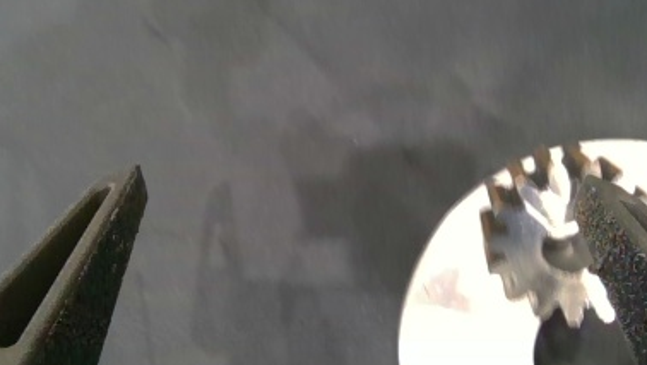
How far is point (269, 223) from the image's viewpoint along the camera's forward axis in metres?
0.193

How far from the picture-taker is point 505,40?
0.190 meters

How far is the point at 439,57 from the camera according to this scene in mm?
191

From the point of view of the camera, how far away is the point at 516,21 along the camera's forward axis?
19.0cm

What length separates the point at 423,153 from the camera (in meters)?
0.191

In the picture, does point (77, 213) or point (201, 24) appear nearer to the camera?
point (77, 213)

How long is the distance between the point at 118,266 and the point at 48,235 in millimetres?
17

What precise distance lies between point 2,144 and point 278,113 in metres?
0.100

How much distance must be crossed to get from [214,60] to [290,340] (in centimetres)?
10.1

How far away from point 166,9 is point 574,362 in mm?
185

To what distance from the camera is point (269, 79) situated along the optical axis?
19.3 centimetres

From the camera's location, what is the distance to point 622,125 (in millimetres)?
188

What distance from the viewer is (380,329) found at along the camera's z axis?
19.0 centimetres

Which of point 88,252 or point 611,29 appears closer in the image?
point 88,252

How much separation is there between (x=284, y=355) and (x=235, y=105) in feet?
0.291

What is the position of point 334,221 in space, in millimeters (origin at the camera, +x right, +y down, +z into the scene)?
(4, 14, 192)

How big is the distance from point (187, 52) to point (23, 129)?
6.6cm

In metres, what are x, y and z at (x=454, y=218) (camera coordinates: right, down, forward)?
(0.043, 0.012, 0.183)

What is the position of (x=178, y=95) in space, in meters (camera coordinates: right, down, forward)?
(-0.051, -0.030, 0.195)

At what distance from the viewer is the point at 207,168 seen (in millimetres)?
194
